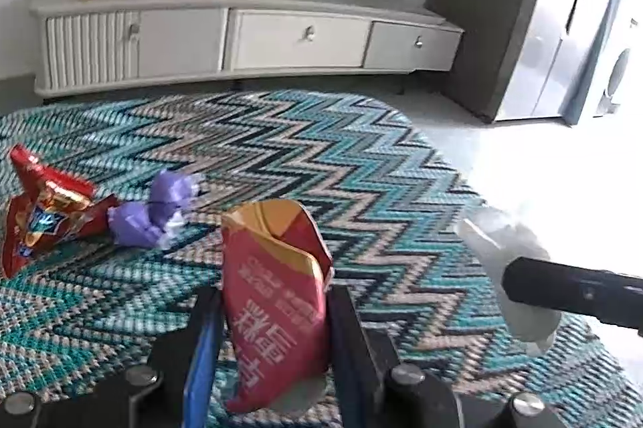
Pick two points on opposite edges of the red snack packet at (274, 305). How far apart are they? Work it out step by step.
Real span ≈ 2.7 cm
Opposite edges: (225, 305), (324, 305)
Span in pixels = 324 - 225 = 99 px
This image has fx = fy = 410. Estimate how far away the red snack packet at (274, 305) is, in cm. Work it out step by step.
Depth = focal length × real span / span in pixels = 410 × 2.7 / 99 = 11.2 cm
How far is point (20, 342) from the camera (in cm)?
19.3
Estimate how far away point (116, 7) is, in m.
1.069
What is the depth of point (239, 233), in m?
0.120
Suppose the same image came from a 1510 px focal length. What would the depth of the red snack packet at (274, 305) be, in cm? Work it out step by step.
Depth = focal length × real span / span in pixels = 1510 × 2.7 / 99 = 41.2 cm
